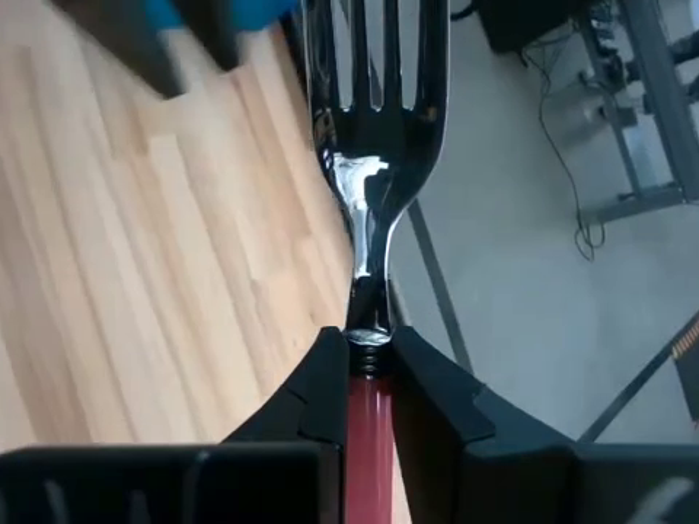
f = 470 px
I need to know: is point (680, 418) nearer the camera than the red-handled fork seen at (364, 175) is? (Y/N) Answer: N
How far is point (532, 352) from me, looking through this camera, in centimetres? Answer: 205.9 centimetres
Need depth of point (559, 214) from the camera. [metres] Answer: 2.414 metres
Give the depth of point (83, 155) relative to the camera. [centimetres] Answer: 30.8 centimetres
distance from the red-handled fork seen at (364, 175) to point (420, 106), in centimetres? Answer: 1.9 centimetres
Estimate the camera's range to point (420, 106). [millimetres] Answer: 101 millimetres
